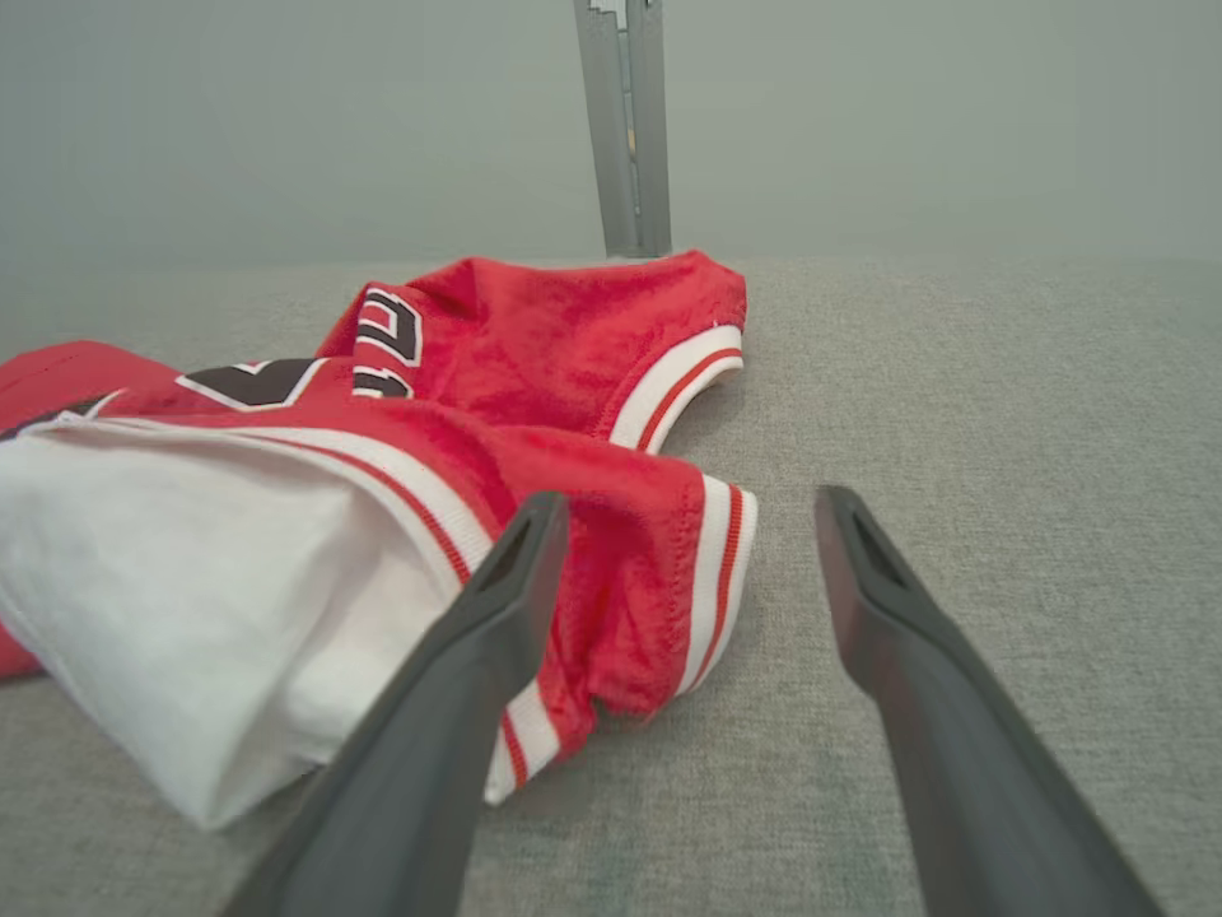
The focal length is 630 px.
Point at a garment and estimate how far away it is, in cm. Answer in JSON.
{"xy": [224, 651], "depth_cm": 11.6}
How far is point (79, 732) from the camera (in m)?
0.160
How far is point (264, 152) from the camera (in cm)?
64.5
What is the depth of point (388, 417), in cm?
15.0
